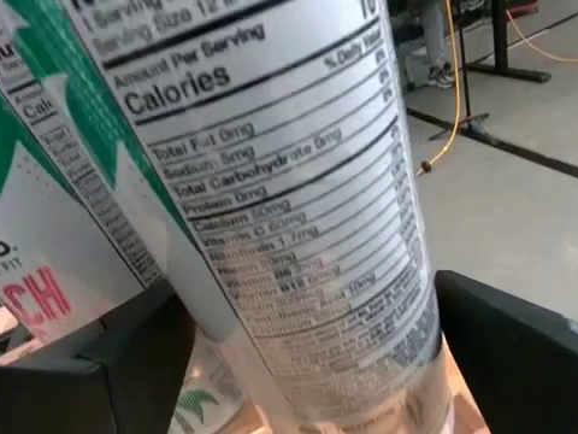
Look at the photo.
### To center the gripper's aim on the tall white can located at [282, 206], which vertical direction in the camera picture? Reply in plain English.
Up in the wrist-cam view.

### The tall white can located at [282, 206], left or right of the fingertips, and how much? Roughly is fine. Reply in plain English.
Probably 1cm left.

